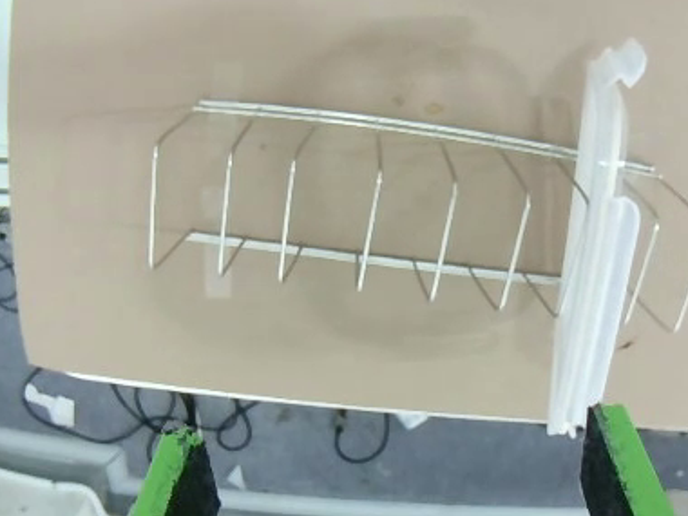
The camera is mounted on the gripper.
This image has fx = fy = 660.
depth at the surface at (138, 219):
430 millimeters
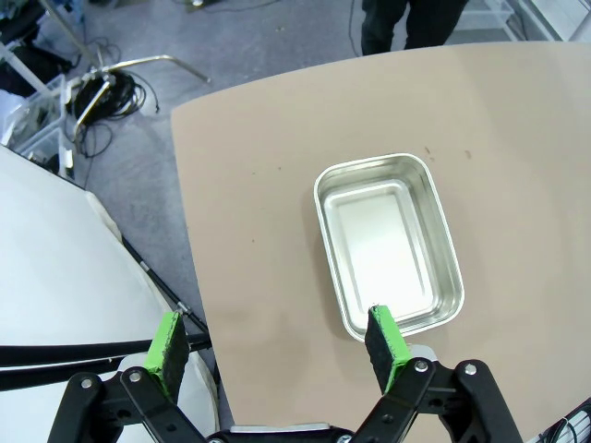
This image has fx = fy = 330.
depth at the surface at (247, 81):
1440 millimeters
